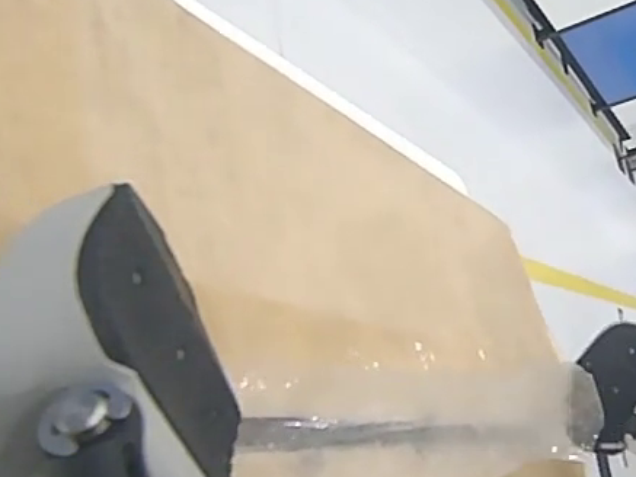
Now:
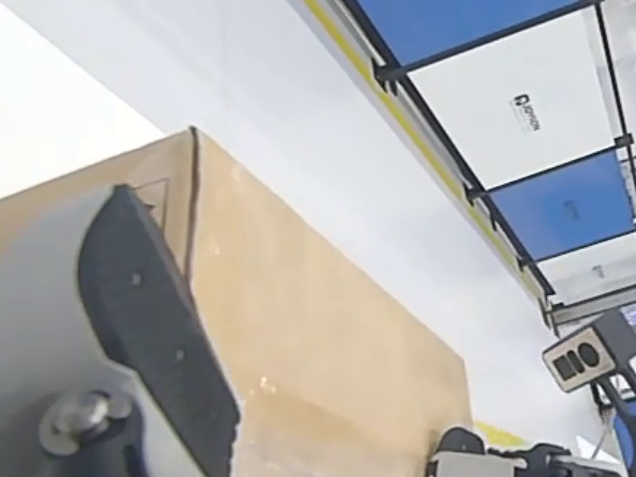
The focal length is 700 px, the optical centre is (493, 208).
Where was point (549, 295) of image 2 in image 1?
[624, 140]
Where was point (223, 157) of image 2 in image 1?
out of view
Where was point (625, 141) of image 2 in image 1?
out of view
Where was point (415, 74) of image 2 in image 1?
out of view
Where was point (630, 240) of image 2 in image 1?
out of view
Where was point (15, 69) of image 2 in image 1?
out of view
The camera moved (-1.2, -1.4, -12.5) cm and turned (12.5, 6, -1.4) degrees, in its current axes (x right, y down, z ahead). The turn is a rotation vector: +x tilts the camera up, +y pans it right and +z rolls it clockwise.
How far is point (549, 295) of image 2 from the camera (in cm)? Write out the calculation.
In image 1: (624, 140)
Lens distortion: small
With the camera's turn undone = (624, 140) rotated by (-12.5, -6, 1.4) degrees = (549, 296)
Disparity in y = 296 - 295 = 1 px, too small to triangulate
Depth ~ 678.4 cm
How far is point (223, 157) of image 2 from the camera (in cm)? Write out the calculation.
In image 1: out of view, so can't triangulate
Depth ~ 27.8 cm
